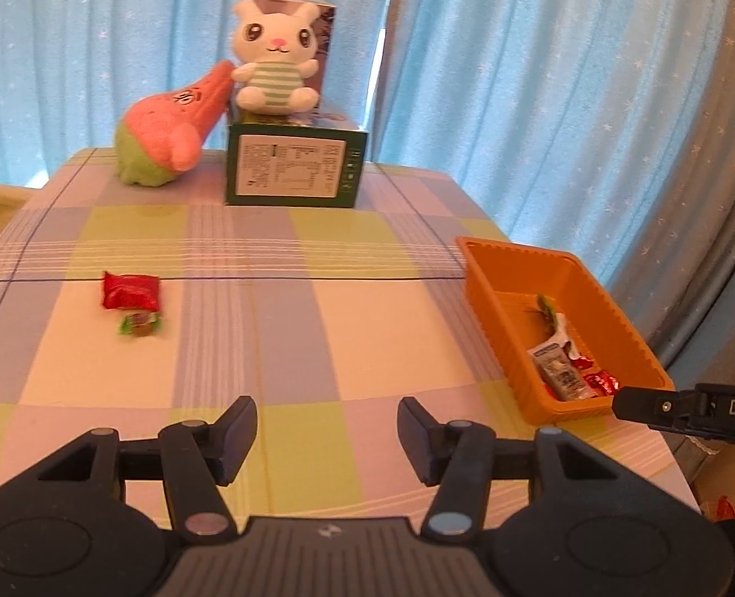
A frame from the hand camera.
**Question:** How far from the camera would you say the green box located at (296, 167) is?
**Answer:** Roughly 23 inches.

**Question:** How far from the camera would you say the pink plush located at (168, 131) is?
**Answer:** Roughly 21 inches.

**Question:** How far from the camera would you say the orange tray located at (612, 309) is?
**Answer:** Roughly 19 inches.

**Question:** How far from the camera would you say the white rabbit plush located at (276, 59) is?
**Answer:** Roughly 20 inches.

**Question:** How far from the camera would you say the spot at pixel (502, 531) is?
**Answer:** Roughly 2 inches.

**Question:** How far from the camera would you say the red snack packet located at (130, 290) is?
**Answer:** Roughly 14 inches.

